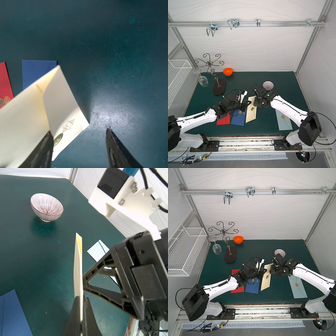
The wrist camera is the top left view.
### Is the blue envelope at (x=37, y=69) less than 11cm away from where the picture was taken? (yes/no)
no

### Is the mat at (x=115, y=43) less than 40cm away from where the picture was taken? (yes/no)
yes

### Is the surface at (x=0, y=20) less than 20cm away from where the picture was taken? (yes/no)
no

